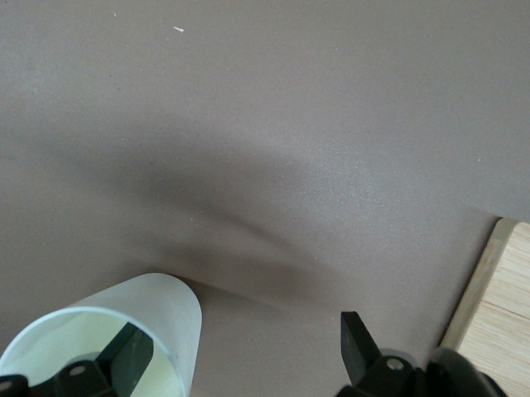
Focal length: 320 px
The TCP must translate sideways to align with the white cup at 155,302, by 4 centimetres to the left.
